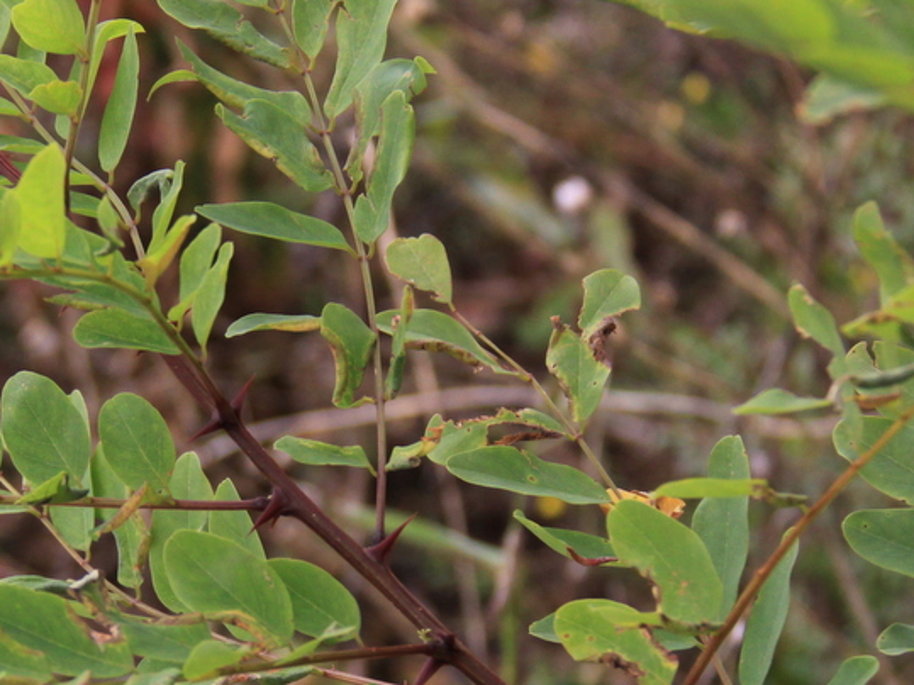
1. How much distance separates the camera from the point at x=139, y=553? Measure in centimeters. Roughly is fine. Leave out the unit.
46
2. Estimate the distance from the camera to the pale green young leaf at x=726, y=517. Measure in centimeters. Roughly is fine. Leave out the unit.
45
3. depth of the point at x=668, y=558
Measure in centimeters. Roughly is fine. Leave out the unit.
42
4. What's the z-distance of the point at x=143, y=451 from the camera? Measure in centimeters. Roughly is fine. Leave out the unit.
44
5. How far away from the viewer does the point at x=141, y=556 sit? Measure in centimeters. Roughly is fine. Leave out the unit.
46
